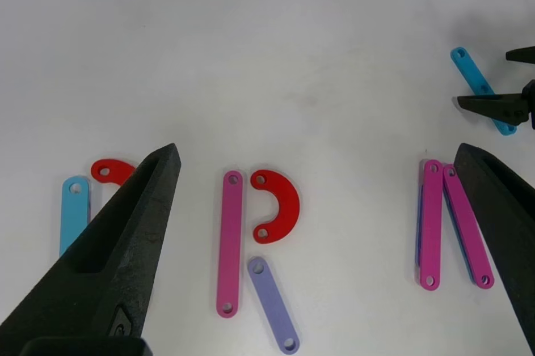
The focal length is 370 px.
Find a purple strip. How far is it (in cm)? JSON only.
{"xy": [261, 276], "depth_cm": 32.6}
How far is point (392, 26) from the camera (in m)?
0.424
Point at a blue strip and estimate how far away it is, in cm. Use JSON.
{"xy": [75, 189], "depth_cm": 31.0}
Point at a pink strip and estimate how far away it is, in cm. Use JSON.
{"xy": [473, 248], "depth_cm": 36.7}
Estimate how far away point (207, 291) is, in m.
0.319
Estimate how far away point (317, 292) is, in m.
0.337
